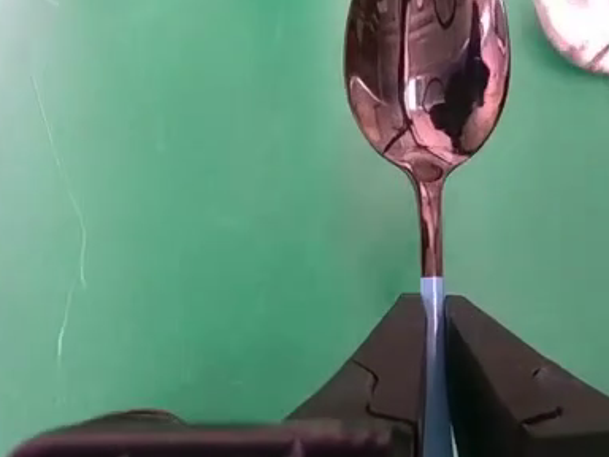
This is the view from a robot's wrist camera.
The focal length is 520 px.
So how much further back is point (273, 356) than the dark spoon located at (428, 54), then? (in centimeters) Reply in plain English. Answer: by 5.4 cm
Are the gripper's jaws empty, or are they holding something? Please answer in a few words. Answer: Holding something
Depth to the green mat located at (114, 175), please. (in centimeters) Reply in plain English. Answer: That's 19.6 cm.
Work out whether point (587, 102) or point (409, 340) is the more distant one. Reply in plain English. Answer: Farther: point (587, 102)
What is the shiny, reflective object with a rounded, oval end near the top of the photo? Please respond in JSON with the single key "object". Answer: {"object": "spoon"}
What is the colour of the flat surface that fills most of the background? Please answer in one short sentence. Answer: The flat surface is green.
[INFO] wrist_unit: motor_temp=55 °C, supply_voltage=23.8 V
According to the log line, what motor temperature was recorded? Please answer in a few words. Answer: 55 °C
How far are the green mat located at (114, 175) and point (460, 234) from each other? (in centimeters) Reply in plain English. Answer: 12.4 cm
